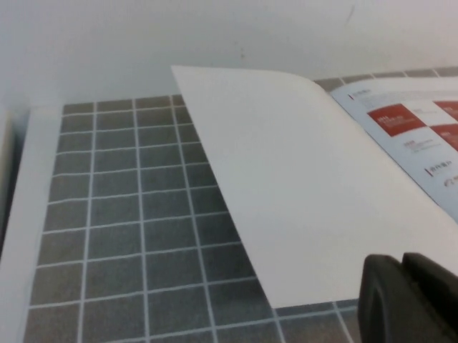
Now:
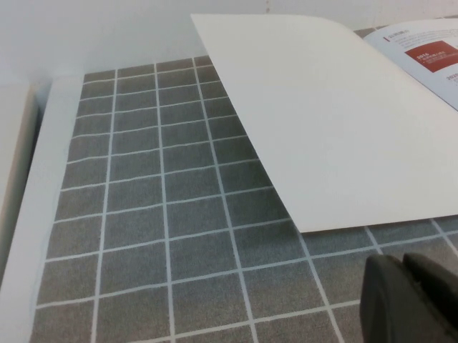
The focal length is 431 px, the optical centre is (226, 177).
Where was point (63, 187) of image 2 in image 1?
[45, 230]
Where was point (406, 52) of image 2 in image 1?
[368, 113]
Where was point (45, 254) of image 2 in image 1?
[28, 301]
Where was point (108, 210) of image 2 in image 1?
[89, 257]
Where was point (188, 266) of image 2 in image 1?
[165, 321]
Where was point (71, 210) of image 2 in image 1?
[53, 255]
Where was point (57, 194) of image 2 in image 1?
[39, 236]
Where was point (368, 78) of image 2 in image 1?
[333, 141]
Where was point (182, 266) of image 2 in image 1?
[160, 320]
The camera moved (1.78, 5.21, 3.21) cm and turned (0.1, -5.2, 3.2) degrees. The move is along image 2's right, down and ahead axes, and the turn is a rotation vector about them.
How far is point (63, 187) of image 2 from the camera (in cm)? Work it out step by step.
Same point in image 1: (45, 230)
Lens distortion: small
Corrected for the turn = (45, 230) rotated by (-0.1, 5.2, -3.2) degrees = (92, 238)
Disparity in y = 238 - 187 = 51 px
Pixels from centre = 238 - 177 = 61 px
Depth = (focal length * move down - pixels from centre * move ahead) / disparity = (431 * 5.21 - 61 * 3.21) / 51 = (2245.51 - 195.81) / 51 = 2049.7 / 51 = 40.2 cm
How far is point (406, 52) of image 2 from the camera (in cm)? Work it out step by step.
Same point in image 1: (368, 113)
Lens distortion: small
Corrected for the turn = (368, 113) rotated by (-0.1, 5.2, -3.2) degrees = (409, 102)
Disparity in y = 102 - 52 = 50 px
Pixels from centre = 102 - 177 = -75 px
Depth = (focal length * move down - pixels from centre * move ahead) / disparity = (431 * 5.21 - (-75) * 3.21) / 50 = (2245.51 - (-240.75)) / 50 = 2486.26 / 50 = 49.7 cm
